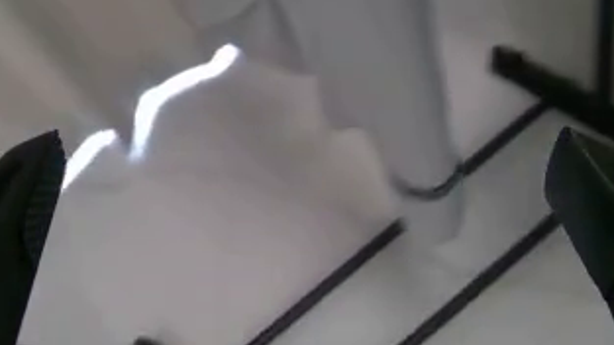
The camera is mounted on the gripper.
Input: From where the camera sits, does point (444, 336) lie nearer than point (146, 269)?
Output: yes
Input: What's the camera depth reading for point (26, 0), in cm? Don't use digits.
Output: ninety-seven centimetres
Input: At what distance from the camera does point (281, 120) appear, in cm? Don't use digits.
Output: one hundred eleven centimetres
Input: For this image, determine the depth of point (71, 55). In cm, please. Don't use digits.
Output: one hundred six centimetres
Input: Camera distance of point (163, 40), in cm? Don't use digits.
Output: one hundred sixteen centimetres
Input: What's the 3D distance point (71, 55) to point (234, 324), in cm? Don't use digits.
Output: fifty-four centimetres
Input: How distant is point (444, 336) from point (146, 269), in cm? Don't use digits.
Output: forty-seven centimetres
